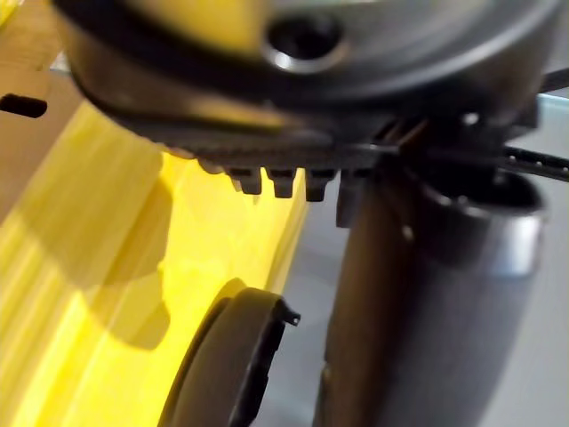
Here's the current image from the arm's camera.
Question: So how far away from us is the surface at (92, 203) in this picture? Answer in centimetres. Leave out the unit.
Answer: 10.2

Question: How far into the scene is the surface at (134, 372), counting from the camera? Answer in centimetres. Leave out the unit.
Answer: 12.8

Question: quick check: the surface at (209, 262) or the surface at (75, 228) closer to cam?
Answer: surface at (75, 228)

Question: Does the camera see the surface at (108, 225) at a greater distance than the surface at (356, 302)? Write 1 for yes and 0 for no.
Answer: 1

